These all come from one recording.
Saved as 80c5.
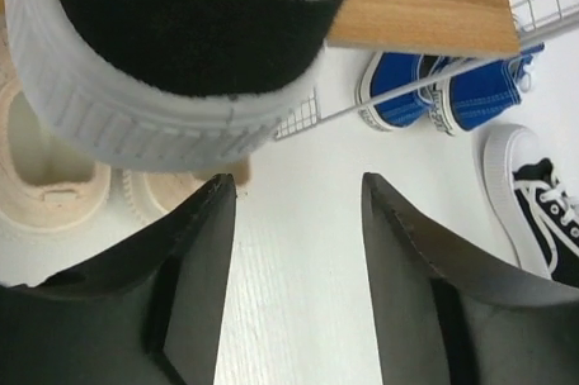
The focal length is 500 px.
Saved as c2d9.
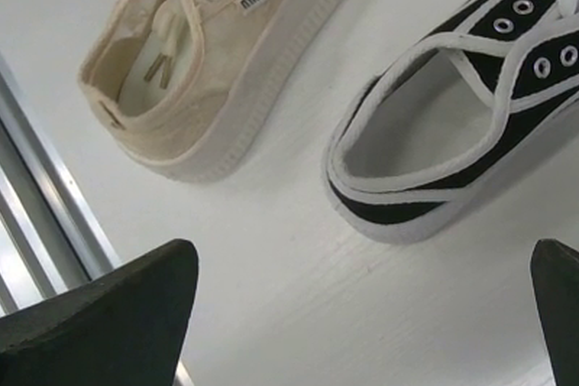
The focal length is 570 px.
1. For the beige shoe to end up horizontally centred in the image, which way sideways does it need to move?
right
